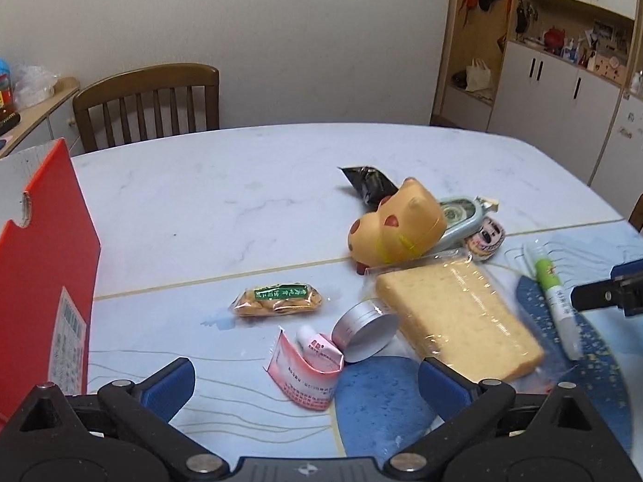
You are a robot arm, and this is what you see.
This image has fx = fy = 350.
<question>Working up from the photo's lower edge, would the curled pink packet seen at (311, 388) be met later than the yellow toy seen at (407, 224)?
(A) yes (B) no</question>
<answer>B</answer>
<question>If the photo were rotated a quarter turn clockwise, would the red cardboard box seen at (22, 333) end up nearer the bottom or top?
(A) top (B) bottom</question>
<answer>A</answer>
